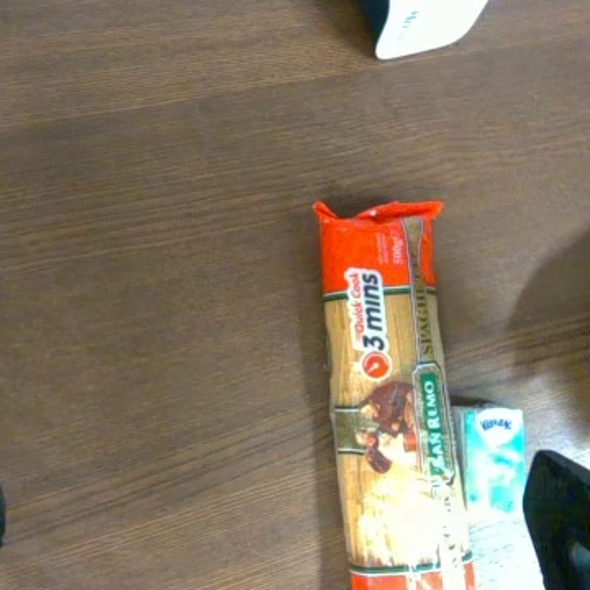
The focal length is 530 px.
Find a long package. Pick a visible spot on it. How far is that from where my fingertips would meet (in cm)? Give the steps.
Where the fingertips would meet: pixel (262, 484), depth: about 9.5 cm
Long package: pixel (390, 407), depth: about 35.3 cm
Ahead = object depth - fingertip depth = 35.3 - 9.5 = 25.8 cm
Right of the fingertips: about 8.3 cm
Down from the fingertips: about 4.0 cm
Distance = sqrt(ahead^2 + right^2 + down^2) = sqrt(25.8^2 + 8.3^2 + 4.0^2) = 27.4 cm
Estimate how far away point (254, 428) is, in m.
0.371
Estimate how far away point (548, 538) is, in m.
0.089
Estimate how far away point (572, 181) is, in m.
0.453
